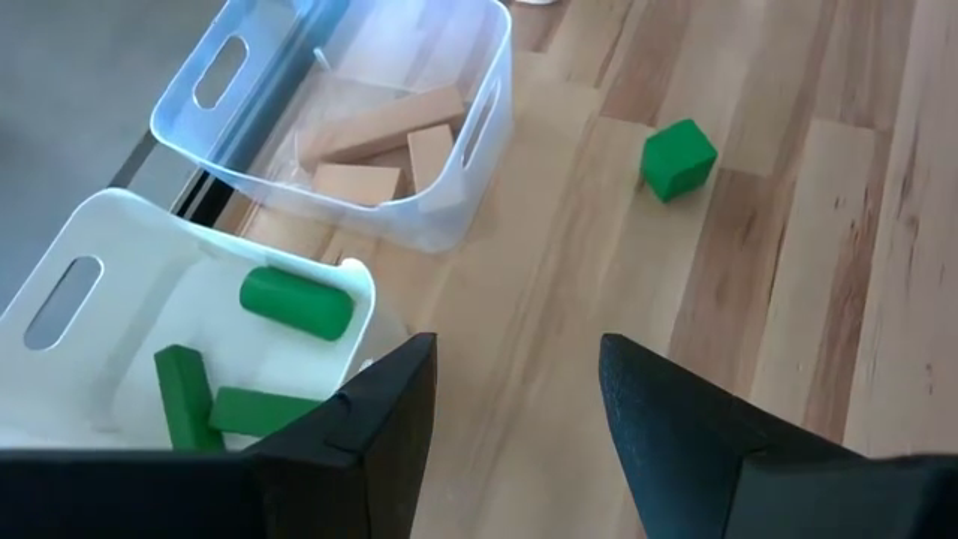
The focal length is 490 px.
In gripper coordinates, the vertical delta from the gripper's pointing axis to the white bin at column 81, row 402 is 11.9 centimetres down.
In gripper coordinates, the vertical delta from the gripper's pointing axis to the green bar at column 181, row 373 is 9.7 centimetres down.
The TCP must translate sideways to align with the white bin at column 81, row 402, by 25.6 centimetres left.
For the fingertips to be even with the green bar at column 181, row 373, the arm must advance 15.0 centimetres.
